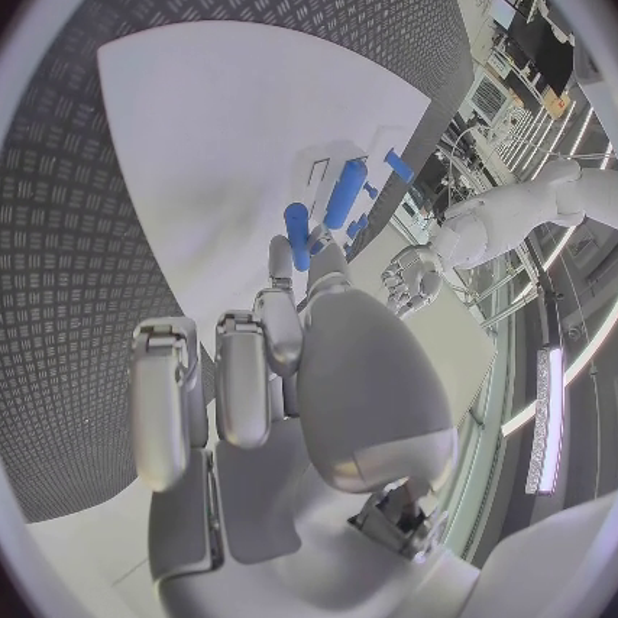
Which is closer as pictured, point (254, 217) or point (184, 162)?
point (184, 162)

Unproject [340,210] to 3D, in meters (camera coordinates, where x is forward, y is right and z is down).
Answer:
(0.183, 0.031, -0.078)

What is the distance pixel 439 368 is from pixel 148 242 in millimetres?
1308

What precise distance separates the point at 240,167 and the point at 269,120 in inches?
1.08

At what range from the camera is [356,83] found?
0.11m

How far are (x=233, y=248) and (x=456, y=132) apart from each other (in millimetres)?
895

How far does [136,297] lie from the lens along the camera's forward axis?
101mm

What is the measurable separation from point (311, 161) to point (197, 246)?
0.09 meters

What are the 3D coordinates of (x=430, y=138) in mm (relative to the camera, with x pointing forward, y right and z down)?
(361, 305, -343)

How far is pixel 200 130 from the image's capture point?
6.8cm

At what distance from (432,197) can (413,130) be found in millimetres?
1539

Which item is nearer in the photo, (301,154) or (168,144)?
(168,144)

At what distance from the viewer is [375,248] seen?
1135mm

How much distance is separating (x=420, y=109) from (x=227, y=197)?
31.1 cm

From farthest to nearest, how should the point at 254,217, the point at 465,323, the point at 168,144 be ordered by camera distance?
1. the point at 465,323
2. the point at 254,217
3. the point at 168,144

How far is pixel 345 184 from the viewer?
0.16 m

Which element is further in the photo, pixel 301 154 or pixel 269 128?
pixel 301 154

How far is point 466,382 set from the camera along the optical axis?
0.98 m

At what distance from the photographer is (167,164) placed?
0.217 feet

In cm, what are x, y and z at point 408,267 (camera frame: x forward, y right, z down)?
(37.7, 21.0, -7.0)

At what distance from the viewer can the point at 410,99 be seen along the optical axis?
0.17 m

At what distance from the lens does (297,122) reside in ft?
0.34

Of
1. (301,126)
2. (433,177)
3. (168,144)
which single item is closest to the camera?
(168,144)
